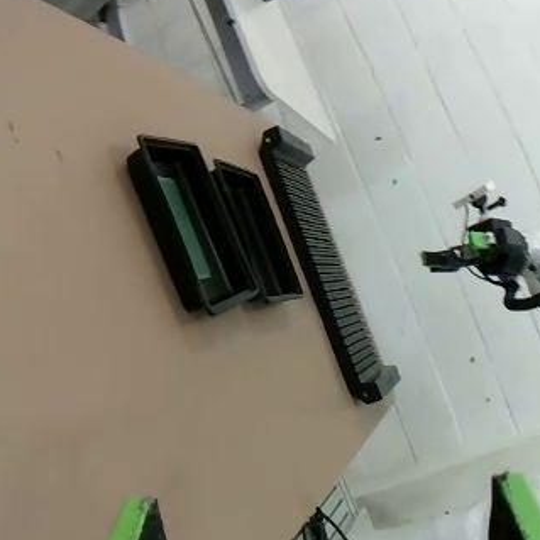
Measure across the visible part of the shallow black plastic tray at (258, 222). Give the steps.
True span ≈ 19.0 cm
Edge pixels: (231, 164), (284, 300)
Span in the image = √((284 - 231)² + (300 - 164)²) = 146 px
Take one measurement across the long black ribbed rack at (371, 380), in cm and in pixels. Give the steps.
True span ≈ 47.2 cm
Edge pixels: (273, 127), (380, 398)
Span in the image = √((380 - 273)² + (398 - 127)²) = 291 px
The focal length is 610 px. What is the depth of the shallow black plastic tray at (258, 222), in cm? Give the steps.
Distance = focal length × true span / span in the image = 610 × 19.0 / 146 = 79.4 cm
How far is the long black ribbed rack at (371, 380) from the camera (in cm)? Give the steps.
Distance = focal length × true span / span in the image = 610 × 47.2 / 291 = 98.9 cm
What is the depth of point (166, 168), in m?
0.642
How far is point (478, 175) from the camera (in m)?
2.089
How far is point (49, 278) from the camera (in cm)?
40.9
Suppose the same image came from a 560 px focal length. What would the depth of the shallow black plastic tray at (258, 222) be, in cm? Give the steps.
Distance = focal length × true span / span in the image = 560 × 19.0 / 146 = 72.9 cm
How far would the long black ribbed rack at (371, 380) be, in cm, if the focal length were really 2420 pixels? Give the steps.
Distance = focal length × true span / span in the image = 2420 × 47.2 / 291 = 392.5 cm
